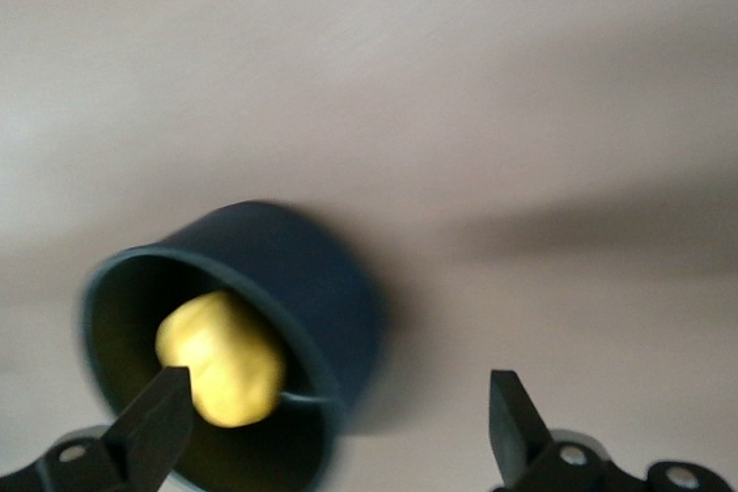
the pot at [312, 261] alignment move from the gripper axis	2.5 centimetres to the left; 1.0 centimetres up
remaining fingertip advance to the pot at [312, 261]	12.3 centimetres
